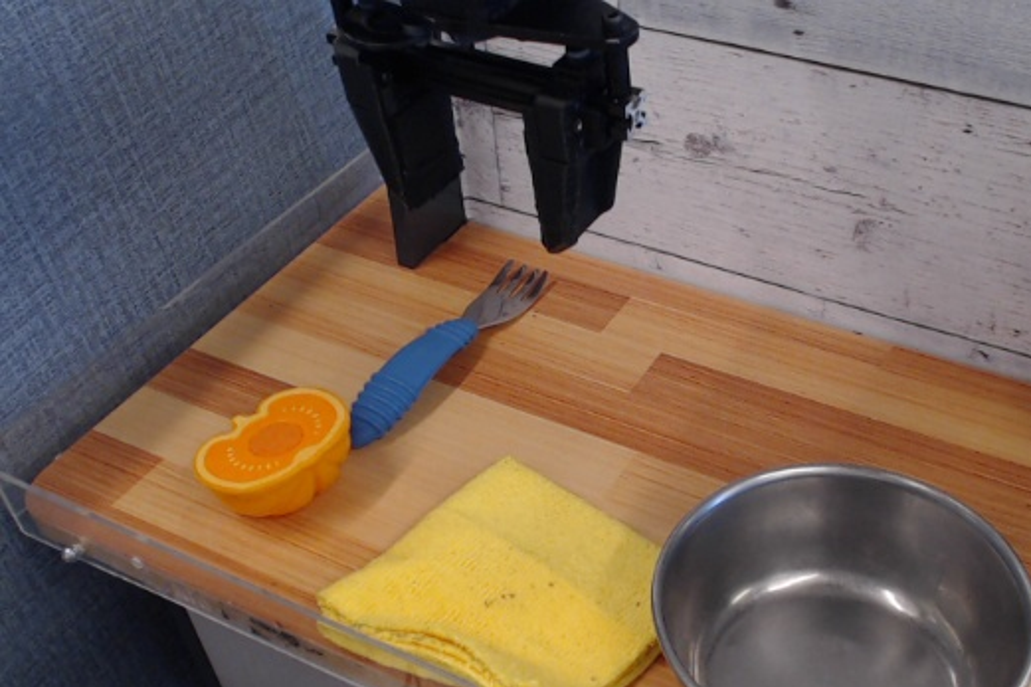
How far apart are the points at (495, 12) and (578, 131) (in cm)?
3.6
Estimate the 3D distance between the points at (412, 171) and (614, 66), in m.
0.086
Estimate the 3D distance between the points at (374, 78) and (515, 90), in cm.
4.3
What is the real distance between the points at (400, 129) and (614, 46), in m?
0.084
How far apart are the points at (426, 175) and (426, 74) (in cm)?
3.8
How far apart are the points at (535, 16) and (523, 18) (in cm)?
0.3
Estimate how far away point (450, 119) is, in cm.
36.6
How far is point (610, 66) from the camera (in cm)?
30.0
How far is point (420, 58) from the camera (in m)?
0.330
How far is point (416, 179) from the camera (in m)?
0.361
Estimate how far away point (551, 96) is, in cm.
30.3
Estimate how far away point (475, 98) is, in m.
0.329
